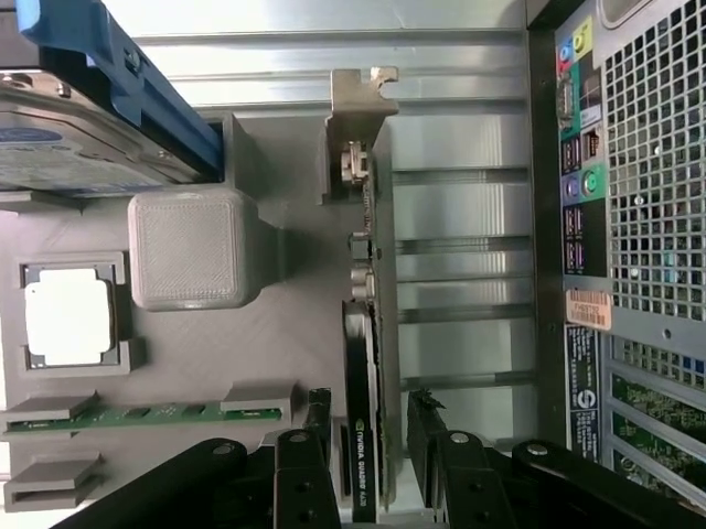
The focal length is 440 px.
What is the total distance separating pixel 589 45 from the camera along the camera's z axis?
0.201m

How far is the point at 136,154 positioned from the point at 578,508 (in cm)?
16.1

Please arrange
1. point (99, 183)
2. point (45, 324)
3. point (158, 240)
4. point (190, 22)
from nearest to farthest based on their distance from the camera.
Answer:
point (158, 240), point (99, 183), point (45, 324), point (190, 22)

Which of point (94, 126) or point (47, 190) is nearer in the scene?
point (94, 126)

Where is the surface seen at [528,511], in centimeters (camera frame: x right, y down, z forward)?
(3.8, 5.2, 9.1)

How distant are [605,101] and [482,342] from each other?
0.451ft

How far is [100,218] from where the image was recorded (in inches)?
9.13

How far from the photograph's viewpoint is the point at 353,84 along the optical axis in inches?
4.71

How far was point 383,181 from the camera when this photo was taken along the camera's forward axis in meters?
0.242

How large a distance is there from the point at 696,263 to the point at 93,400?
284 millimetres

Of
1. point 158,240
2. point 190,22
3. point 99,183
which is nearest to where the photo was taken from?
point 158,240

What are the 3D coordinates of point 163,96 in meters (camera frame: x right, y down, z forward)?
(-0.059, -0.054, 0.134)

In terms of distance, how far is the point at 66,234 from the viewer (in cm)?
23.1

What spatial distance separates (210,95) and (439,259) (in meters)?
0.160

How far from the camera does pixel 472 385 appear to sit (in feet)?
0.832

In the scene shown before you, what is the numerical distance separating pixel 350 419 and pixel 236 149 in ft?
0.431

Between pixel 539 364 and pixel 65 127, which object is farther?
pixel 539 364

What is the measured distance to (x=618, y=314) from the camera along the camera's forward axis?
19.0cm

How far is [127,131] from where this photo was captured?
12.5 cm

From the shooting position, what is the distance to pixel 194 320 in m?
0.240

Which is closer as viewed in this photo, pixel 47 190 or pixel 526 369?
pixel 47 190

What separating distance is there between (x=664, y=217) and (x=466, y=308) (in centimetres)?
11.3

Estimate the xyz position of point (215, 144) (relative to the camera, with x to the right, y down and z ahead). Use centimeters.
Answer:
(-6.0, -5.5, 19.0)
